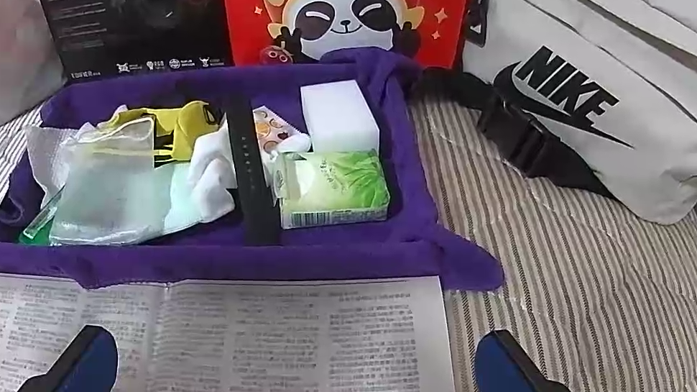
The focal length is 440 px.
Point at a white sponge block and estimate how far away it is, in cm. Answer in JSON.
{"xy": [338, 114], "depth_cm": 34.3}
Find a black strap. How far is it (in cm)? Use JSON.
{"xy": [252, 178], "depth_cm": 31.7}
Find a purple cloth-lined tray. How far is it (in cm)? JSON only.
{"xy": [209, 265], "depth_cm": 26.7}
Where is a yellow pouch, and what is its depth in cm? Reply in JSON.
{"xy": [184, 128], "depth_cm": 32.6}
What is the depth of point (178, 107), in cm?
39.7
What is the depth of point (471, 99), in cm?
39.9
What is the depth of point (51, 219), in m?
0.318
